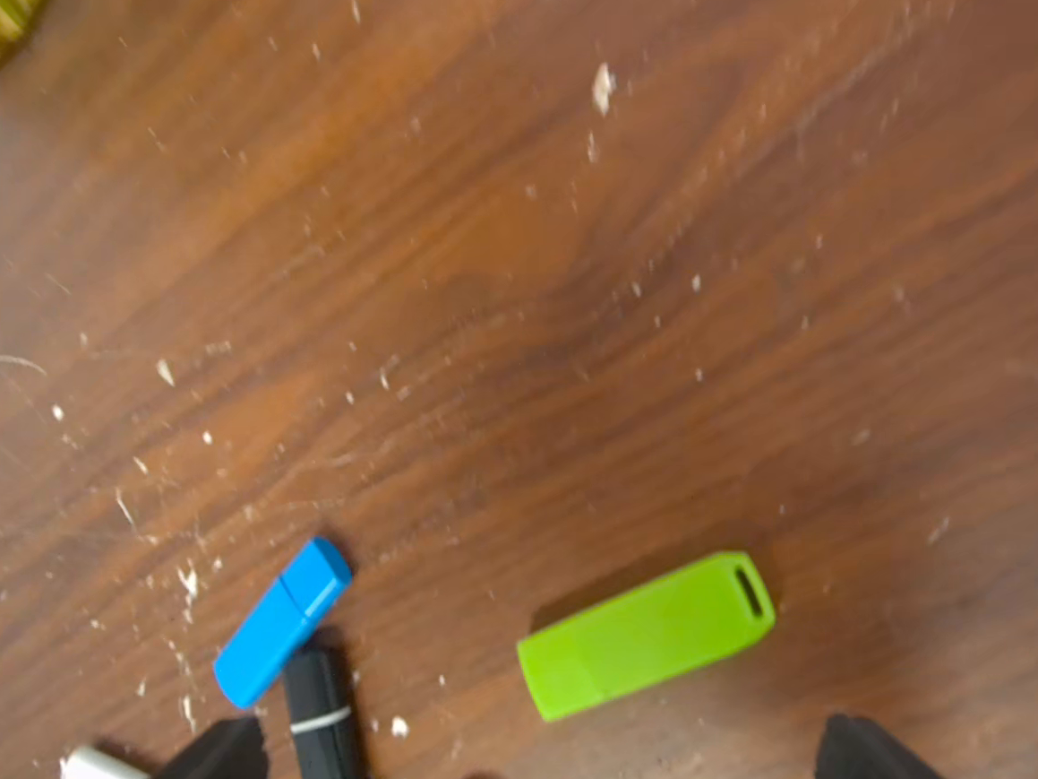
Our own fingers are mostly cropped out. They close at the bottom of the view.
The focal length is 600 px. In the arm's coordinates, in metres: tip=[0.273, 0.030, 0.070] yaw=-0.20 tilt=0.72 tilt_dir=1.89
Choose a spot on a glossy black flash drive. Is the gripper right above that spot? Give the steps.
Glossy black flash drive: pixel (320, 695)
Where the gripper would land: (619, 680)
Error right in the image ≈ -0.086 m
Error up in the image ≈ -0.012 m
Image right, in the arm's axes = (cos(yaw), sin(yaw)) = (cos(-0.20), sin(-0.20)) = (0.980, -0.199)
Image up, in the arm's axes = (-sin(yaw), cos(yaw)) = (0.199, 0.980)
Move = error right × image right + error up × image up = -0.086 × (0.980, -0.199) + (-0.012) × (0.199, 0.980) = (-0.087, 0.005) m
Target = tip + move = (0.273, 0.030) + (-0.087, 0.005) = (0.186, 0.035) m
Length of the move = √((-0.087)² + 0.005²) = 0.087 m
Lined up (within 0.02 m)? 0.087 ≥ 0.02, so no
